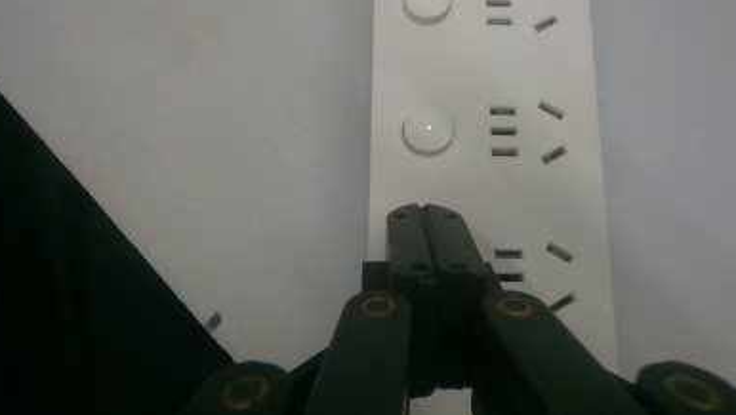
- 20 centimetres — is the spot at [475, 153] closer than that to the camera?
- Yes.
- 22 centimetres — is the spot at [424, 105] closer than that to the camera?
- Yes.
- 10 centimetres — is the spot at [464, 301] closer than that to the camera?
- Yes.
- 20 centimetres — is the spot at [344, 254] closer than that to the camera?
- Yes.
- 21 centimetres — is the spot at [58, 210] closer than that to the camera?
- Yes.
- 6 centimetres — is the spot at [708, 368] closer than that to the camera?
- No.
